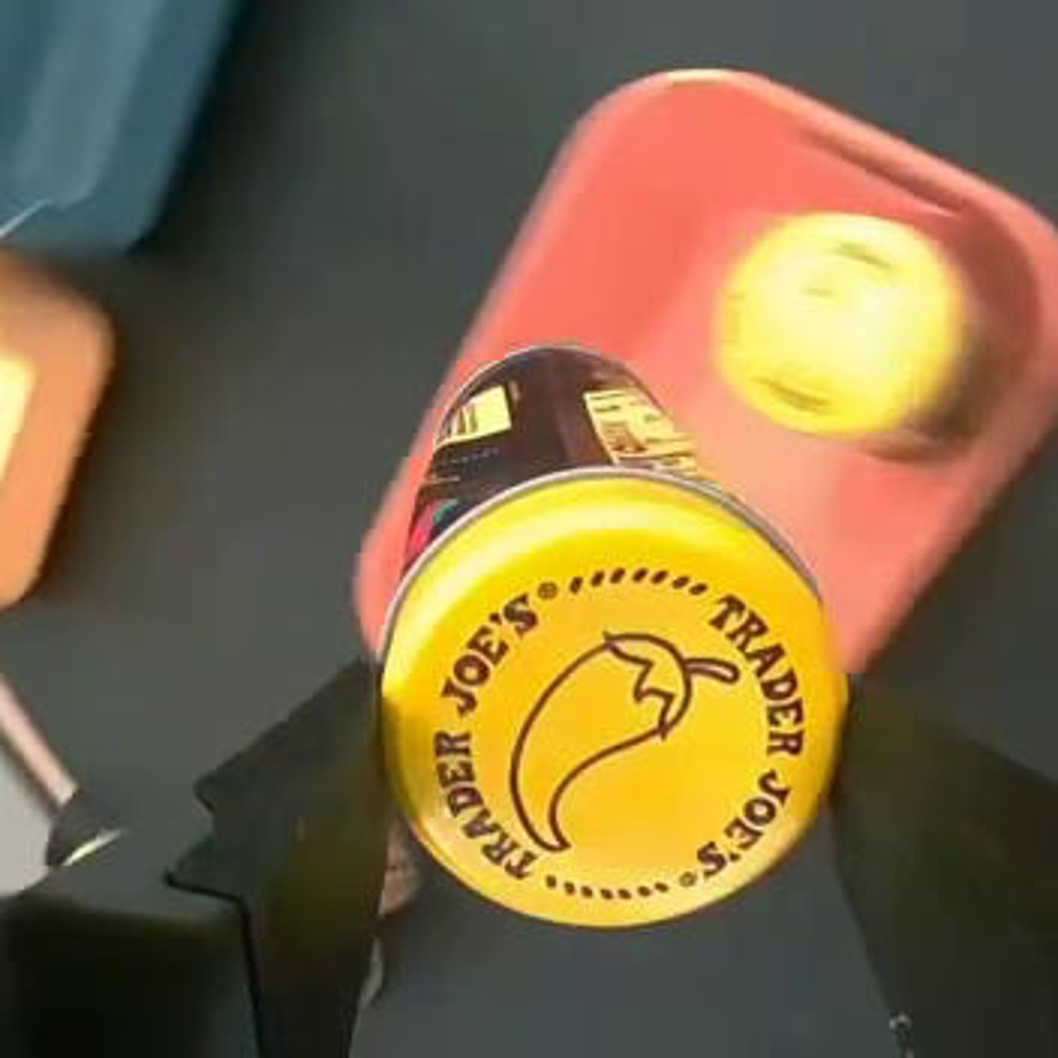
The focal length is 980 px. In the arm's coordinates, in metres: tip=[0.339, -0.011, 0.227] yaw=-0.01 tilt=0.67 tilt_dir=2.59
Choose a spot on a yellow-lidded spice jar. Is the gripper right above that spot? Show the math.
Yellow-lidded spice jar: pixel (602, 707)
Spot straight below the gripper: (626, 709)
Gap right in the image: about 0.004 m
Gap up in the image: about 0.003 m
Image right, in the arm's axes = (cos(yaw), sin(yaw)) = (cos(-0.01), sin(-0.01)) = (1.000, -0.010)
Image up, in the arm's axes = (-sin(yaw), cos(yaw)) = (0.010, 1.000)
Move = gap right * image right + gap up * image up = 0.004 * (1.000, -0.010) + 0.003 * (0.010, 1.000) = (0.004, 0.003) m
Target = tip + move = (0.339, -0.011) + (0.004, 0.003) = (0.343, -0.008) m
Distance to move = sqrt(0.004^2 + 0.003^2) = 0.005 m
Lined up (within 0.02 m)? 0.005 < 0.02, so yes
